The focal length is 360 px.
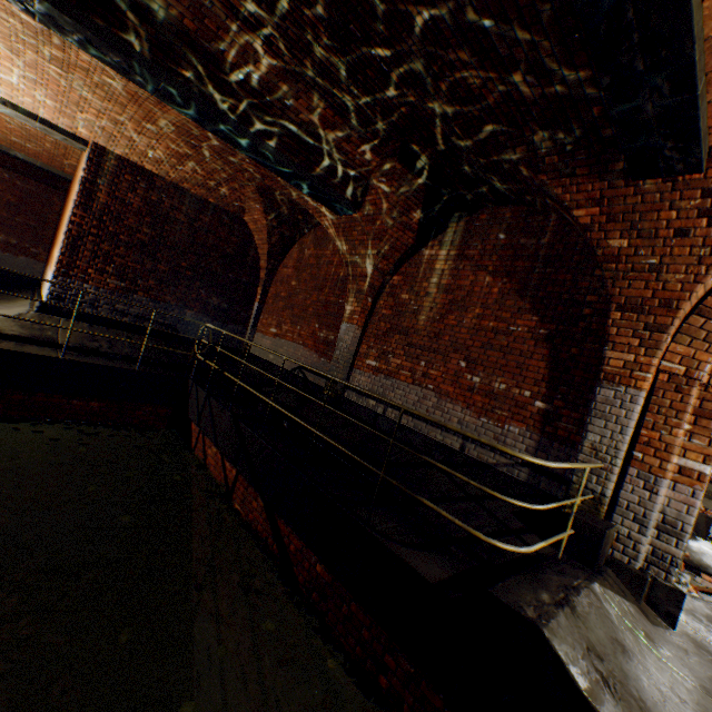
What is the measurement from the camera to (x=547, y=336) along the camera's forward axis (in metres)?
5.05

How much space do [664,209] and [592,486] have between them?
10.2 feet

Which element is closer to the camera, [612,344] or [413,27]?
[413,27]

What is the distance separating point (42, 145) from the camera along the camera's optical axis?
10.2m

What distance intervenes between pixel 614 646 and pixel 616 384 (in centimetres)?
261

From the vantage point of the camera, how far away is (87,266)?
8.32 metres

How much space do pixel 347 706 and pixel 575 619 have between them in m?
2.39

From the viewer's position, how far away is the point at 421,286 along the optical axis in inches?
271

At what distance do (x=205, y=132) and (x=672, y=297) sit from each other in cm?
744

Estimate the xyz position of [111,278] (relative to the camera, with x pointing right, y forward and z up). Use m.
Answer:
(-5.95, 8.68, 1.89)

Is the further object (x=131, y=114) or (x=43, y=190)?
(x=43, y=190)

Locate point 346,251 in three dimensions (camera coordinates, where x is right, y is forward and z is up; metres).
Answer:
(-0.21, 7.80, 2.28)

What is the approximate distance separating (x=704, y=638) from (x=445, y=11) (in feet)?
21.4

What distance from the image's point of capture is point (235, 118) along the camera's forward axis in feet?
17.0

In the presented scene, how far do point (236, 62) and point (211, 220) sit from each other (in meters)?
6.13

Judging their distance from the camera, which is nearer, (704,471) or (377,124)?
(704,471)

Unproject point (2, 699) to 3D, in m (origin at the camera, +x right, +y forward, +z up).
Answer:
(-5.48, 5.52, -5.32)

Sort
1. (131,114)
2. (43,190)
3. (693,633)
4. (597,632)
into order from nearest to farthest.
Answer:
(597,632), (693,633), (131,114), (43,190)

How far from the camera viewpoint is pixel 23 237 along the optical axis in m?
14.7

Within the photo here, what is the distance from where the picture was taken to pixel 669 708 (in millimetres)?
2508

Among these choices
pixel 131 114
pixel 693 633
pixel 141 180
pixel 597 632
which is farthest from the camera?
pixel 141 180

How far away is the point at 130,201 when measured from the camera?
28.2 ft

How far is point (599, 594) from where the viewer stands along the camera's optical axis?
10.9ft
